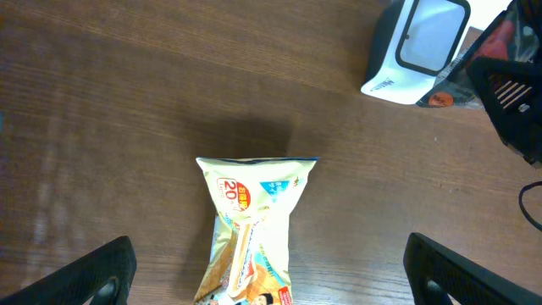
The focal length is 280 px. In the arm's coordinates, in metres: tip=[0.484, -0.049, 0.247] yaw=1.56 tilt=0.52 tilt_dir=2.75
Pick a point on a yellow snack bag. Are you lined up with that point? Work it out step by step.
Yellow snack bag: at (257, 185)
Going straight down, the gripper lands at: (232, 190)
Gap right in the image ≈ 0.026 m
Gap up in the image ≈ 0.003 m
Image right, in the arm's axes = (cos(yaw), sin(yaw)) = (cos(1.56), sin(1.56)) = (0.011, 1.000)
Image up, in the arm's axes = (-sin(yaw), cos(yaw)) = (-1.000, 0.011)
Move = gap right × image right + gap up × image up = 0.026 × (0.011, 1.000) + 0.003 × (-1.000, 0.011) = (-0.003, 0.026) m
Goal = tip + move = (0.484, -0.049) + (-0.003, 0.026) = (0.481, -0.023) m
Length of the move = √((-0.003)² + 0.026²) = 0.026 m
Lined up (within 0.02 m)? 0.026 ≥ 0.02, so no
